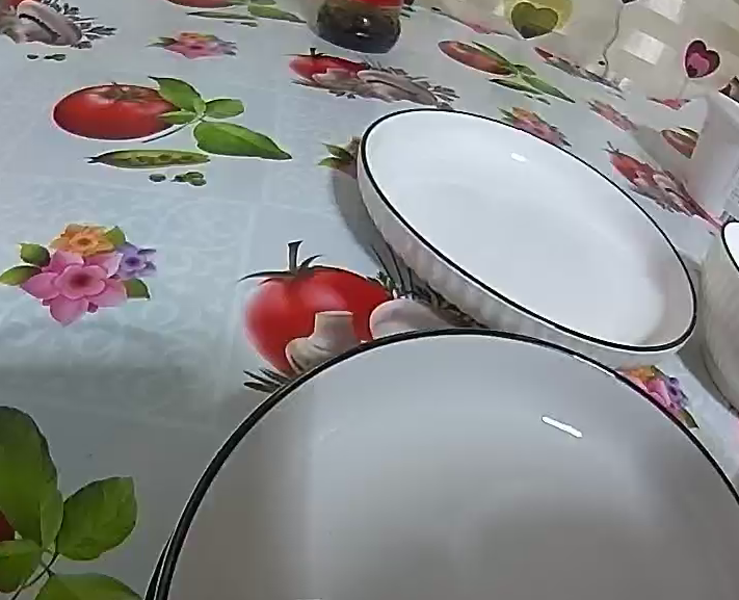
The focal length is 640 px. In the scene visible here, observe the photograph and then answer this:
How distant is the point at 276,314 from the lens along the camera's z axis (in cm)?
23.4

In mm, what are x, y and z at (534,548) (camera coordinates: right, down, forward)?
(49, 66, 167)

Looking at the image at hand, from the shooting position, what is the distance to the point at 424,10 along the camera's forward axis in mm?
623

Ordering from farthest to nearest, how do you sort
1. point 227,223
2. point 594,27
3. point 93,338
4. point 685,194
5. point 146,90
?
point 594,27 → point 685,194 → point 146,90 → point 227,223 → point 93,338

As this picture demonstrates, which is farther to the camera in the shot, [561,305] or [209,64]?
[209,64]

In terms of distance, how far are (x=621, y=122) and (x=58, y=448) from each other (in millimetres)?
566

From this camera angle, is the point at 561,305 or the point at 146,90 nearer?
the point at 561,305

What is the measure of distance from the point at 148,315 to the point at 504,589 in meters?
0.148

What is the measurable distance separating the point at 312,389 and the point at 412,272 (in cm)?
12.6

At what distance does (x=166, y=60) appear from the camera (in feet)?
1.248

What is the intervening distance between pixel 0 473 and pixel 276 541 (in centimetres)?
8.7

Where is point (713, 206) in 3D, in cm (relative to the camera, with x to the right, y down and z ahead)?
(27.8, -9.0, 46.1)

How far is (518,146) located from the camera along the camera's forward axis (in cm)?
35.4

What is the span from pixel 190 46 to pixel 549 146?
0.240m

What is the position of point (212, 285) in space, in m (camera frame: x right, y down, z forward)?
(-0.058, -0.006, 0.237)

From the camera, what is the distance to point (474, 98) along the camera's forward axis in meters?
0.461

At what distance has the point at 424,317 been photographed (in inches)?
10.07

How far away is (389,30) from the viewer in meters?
0.475

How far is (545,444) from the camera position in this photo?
18.5 cm

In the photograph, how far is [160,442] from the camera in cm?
18.1

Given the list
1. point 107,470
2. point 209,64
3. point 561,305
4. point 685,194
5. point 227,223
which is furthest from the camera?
point 685,194

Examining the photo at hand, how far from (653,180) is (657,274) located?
7.84 inches

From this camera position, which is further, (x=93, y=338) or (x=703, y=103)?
(x=703, y=103)
